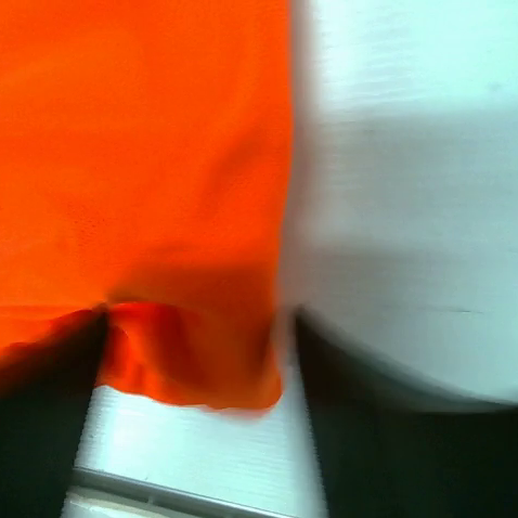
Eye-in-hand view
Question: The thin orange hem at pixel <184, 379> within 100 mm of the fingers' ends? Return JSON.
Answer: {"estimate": true}

